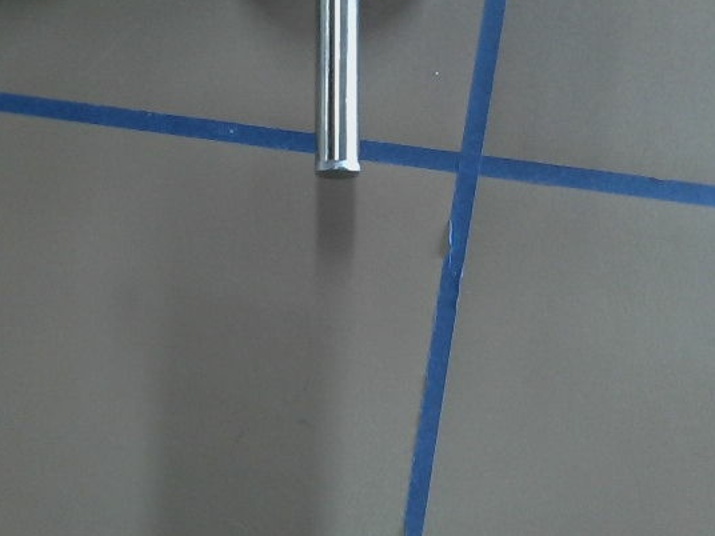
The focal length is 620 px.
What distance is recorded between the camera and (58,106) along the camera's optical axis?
309 millimetres

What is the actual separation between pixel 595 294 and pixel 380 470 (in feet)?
0.447

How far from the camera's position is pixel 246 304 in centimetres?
31.0

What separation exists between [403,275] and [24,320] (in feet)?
0.648

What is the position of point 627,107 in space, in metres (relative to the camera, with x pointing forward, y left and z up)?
(0.297, -0.128, 0.076)

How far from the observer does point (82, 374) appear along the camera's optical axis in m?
0.315

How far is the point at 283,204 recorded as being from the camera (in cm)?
30.6

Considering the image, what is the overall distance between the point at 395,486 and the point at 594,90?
8.50 inches

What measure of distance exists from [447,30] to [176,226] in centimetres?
16.5

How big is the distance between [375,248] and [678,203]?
0.145m

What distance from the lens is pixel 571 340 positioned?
0.995 feet

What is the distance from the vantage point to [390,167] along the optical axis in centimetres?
30.3

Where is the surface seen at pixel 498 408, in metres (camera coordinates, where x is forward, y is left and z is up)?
(0.306, -0.069, -0.069)

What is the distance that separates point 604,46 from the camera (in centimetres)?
29.6

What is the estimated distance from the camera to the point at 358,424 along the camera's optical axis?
0.310m

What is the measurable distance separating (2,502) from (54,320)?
101 millimetres

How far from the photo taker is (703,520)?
1.000 feet

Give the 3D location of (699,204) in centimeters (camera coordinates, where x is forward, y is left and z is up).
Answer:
(29.8, -16.2, 3.0)
